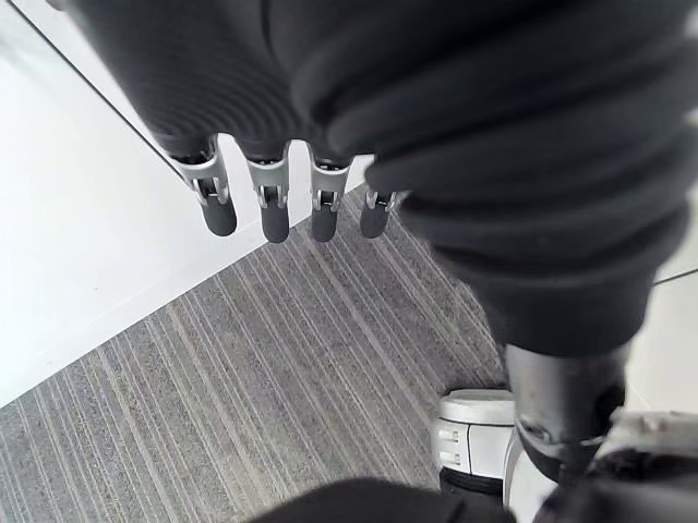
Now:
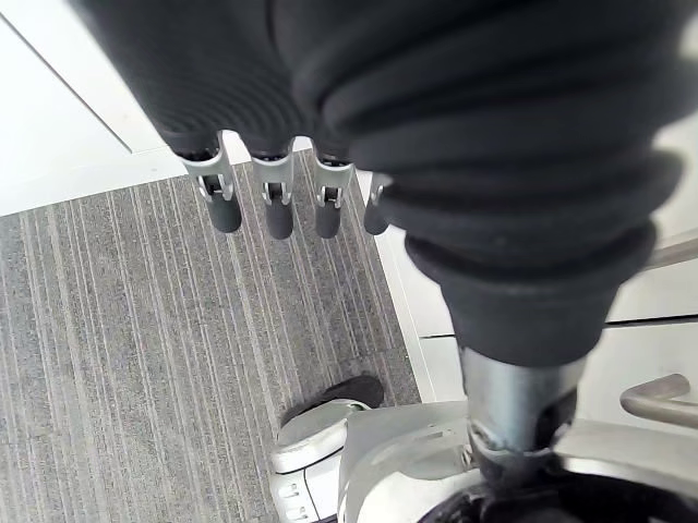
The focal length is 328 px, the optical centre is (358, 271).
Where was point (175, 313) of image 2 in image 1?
[308, 364]
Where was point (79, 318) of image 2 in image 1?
[225, 396]
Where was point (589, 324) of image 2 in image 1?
on the gripper
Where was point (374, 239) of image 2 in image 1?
hidden
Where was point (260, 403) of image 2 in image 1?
[420, 428]
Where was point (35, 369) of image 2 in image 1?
[200, 457]
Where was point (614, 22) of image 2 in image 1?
on the gripper
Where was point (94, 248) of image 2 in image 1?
[218, 328]
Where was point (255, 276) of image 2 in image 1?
[369, 306]
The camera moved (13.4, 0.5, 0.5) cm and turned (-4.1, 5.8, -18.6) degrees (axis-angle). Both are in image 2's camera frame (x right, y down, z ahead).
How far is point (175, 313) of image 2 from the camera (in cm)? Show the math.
Same point in image 1: (308, 364)
Lens distortion: small
Corrected for the turn = (308, 364) rotated by (4.1, -5.8, 18.6) degrees = (251, 315)
Disparity in x = 251 - 175 = 76 px
Pixels from centre = 251 - 358 = -107 px
Depth = (focal length * move right - pixels from centre * move ahead) / disparity = (328 * 13.4 - (-107) * 0.5) / 76 = (4395.2 - (-53.5)) / 76 = 4448.7 / 76 = 58.5 cm
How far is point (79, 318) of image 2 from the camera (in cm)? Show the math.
Same point in image 1: (225, 396)
Lens distortion: small
Corrected for the turn = (225, 396) rotated by (4.1, -5.8, 18.6) degrees = (157, 321)
Disparity in x = 157 - 79 = 78 px
Pixels from centre = 157 - 358 = -201 px
Depth = (focal length * move right - pixels from centre * move ahead) / disparity = (328 * 13.4 - (-201) * 0.5) / 78 = (4395.2 - (-100.5)) / 78 = 4495.7 / 78 = 57.6 cm
